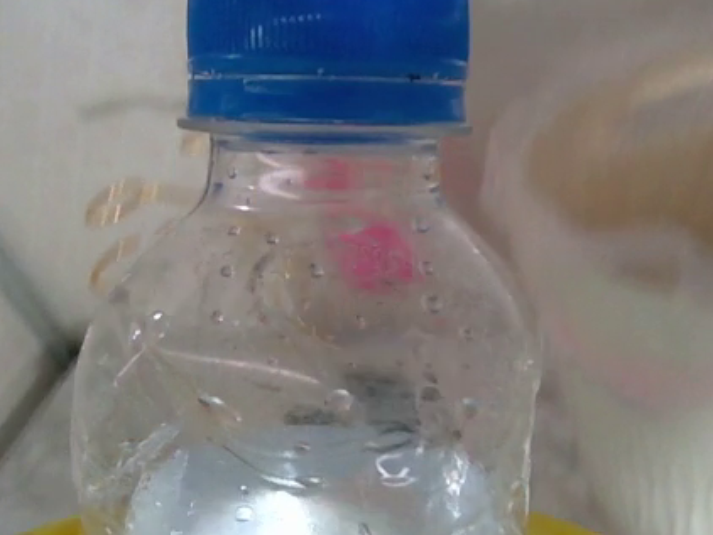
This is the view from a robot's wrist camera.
Tell me: the spot at x=593, y=505 or the spot at x=90, y=81, which is nearer the camera?
[A] the spot at x=90, y=81
[B] the spot at x=593, y=505
-> B
What's the distance to the spot at x=174, y=90 from the camera position?
[A] 25.1 inches
[B] 54.7 inches
-> A
Find the distance between the spot at x=345, y=270 and the spot at x=259, y=100.
-> 0.7 inches
